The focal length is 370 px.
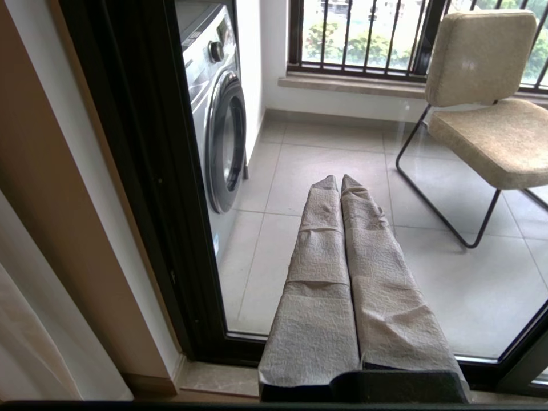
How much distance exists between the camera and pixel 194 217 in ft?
2.758

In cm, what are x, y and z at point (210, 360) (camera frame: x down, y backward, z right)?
(50.2, -121.2, -19.8)

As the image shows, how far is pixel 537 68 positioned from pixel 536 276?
1275 mm

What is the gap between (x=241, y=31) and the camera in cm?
151.8

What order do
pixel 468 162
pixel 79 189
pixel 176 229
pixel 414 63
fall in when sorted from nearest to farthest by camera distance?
pixel 79 189
pixel 176 229
pixel 468 162
pixel 414 63

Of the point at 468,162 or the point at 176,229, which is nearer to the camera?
the point at 176,229

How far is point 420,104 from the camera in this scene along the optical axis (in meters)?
2.133

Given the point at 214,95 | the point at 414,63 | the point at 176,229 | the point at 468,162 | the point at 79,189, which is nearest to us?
the point at 79,189

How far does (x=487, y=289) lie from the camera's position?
56.08 inches

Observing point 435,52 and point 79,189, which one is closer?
point 79,189

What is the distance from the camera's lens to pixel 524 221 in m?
1.687

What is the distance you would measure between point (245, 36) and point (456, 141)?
1.008m

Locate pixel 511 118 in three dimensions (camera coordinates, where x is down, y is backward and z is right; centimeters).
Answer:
(-41.0, -165.1, 112.2)

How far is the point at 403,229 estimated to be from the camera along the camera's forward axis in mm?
1666

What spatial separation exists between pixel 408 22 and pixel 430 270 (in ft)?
4.540

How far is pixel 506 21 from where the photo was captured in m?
1.543

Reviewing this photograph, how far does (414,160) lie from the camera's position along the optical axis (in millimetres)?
2017

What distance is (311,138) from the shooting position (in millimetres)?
2173

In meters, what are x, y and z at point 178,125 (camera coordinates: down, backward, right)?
(-0.140, -0.687, -0.165)

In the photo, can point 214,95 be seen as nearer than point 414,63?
Yes

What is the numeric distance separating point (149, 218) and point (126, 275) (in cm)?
12.2

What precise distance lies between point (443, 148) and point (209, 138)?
149.7 cm

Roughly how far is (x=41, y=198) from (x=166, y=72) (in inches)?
11.42
